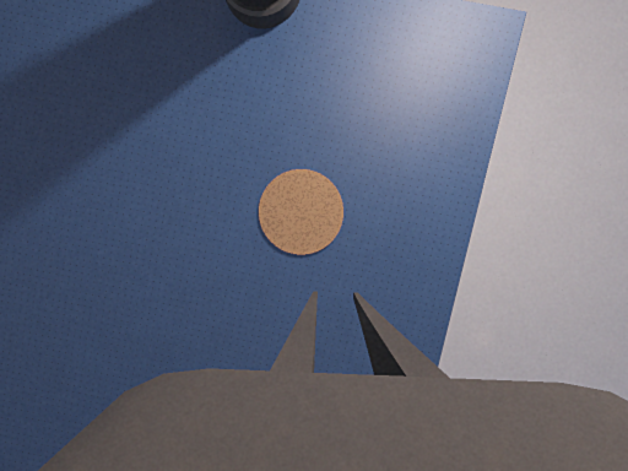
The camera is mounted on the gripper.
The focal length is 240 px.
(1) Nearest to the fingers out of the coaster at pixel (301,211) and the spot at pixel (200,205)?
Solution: the coaster
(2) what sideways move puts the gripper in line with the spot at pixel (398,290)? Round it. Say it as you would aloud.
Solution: right: eight centimetres
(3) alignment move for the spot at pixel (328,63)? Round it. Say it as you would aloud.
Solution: left: zero centimetres, then up: twenty-two centimetres
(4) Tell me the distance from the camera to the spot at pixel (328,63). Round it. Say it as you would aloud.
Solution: twenty-eight centimetres
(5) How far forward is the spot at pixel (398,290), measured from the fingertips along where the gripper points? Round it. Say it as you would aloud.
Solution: fourteen centimetres
